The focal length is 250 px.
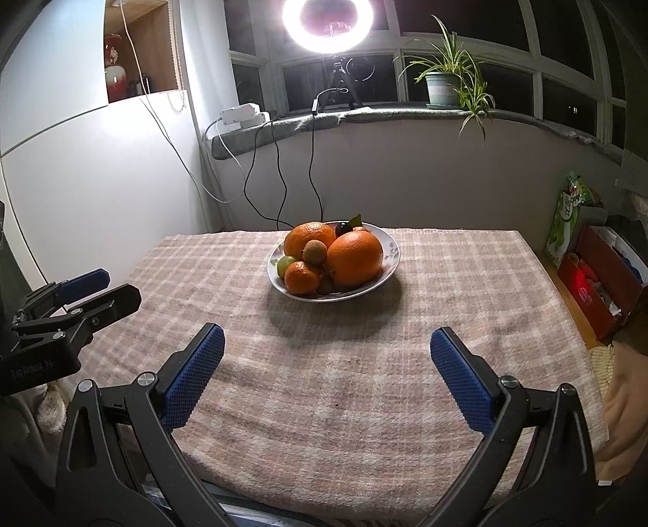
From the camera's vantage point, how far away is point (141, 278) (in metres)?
0.414

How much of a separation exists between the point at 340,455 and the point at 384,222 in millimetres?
657

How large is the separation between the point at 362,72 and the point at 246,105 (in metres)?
0.868

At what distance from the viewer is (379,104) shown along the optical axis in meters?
1.173

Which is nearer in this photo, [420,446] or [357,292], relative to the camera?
[420,446]

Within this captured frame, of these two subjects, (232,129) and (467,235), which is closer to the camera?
(467,235)

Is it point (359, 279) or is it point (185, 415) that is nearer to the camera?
point (185, 415)

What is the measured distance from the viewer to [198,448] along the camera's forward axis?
157 millimetres

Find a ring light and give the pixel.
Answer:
(328, 24)

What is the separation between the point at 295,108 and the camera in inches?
51.47

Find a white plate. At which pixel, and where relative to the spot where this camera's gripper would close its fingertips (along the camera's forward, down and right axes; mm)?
(389, 259), offset (191, -33, 82)

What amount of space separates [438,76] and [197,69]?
76.3 centimetres

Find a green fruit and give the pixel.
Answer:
[285, 264]

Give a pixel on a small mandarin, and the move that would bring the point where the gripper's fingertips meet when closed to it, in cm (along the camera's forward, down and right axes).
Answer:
[301,277], offset (14.0, -1.3, -2.7)

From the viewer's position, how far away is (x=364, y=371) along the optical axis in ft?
0.720

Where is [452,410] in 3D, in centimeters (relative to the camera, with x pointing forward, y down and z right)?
(16.5, 13.3, 11.0)

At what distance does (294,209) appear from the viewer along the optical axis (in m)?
0.753

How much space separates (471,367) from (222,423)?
219 mm

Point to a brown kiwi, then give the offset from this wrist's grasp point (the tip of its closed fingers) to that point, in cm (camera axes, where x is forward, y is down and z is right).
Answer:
[315, 251], offset (15.7, -4.2, -1.3)

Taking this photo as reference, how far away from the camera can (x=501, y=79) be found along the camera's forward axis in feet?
2.877

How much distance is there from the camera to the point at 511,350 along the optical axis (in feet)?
0.640

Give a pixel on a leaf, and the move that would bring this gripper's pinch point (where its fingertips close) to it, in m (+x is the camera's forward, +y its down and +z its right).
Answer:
(356, 221), offset (0.242, -0.088, 0.045)

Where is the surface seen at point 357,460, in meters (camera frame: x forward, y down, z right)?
(0.147, 0.161, 0.025)
